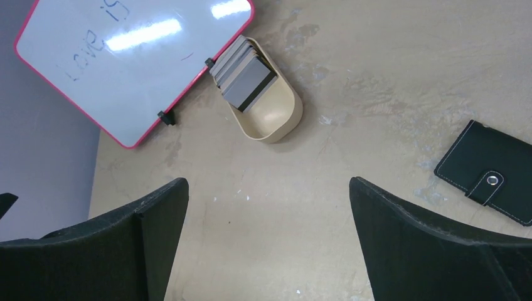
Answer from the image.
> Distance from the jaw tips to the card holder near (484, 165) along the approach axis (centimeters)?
9.9
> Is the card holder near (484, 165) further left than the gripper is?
no
